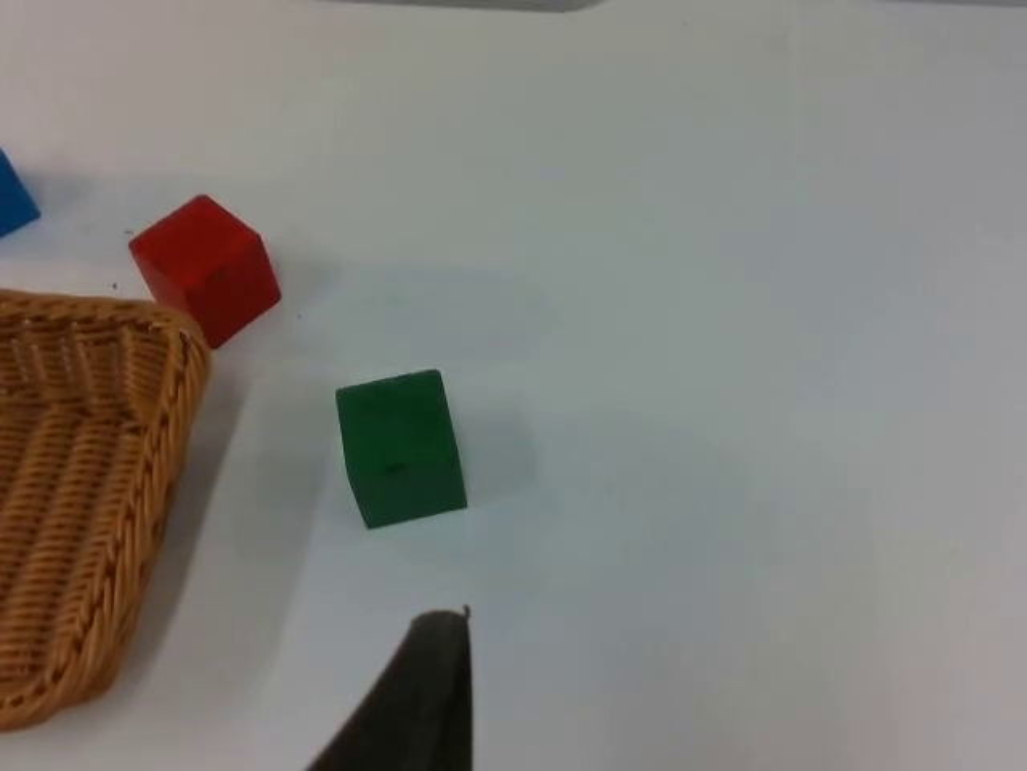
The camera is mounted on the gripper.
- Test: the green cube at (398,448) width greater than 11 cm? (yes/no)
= no
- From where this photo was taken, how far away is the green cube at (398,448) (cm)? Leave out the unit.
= 42.2
